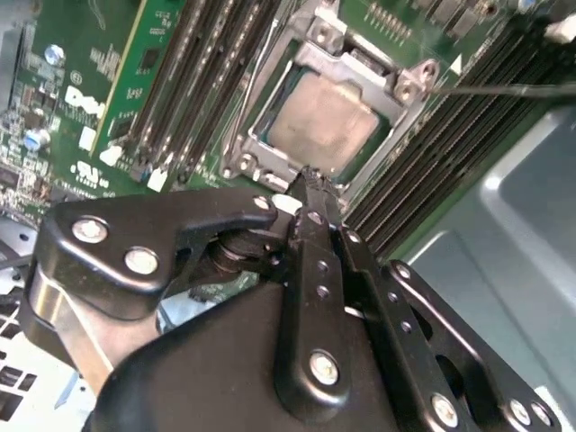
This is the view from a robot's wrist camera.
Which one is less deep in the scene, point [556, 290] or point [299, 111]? point [556, 290]
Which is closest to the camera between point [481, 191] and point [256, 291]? point [256, 291]
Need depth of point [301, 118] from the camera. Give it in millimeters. 167
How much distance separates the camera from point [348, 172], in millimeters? 188
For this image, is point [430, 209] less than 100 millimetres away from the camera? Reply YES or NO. NO.
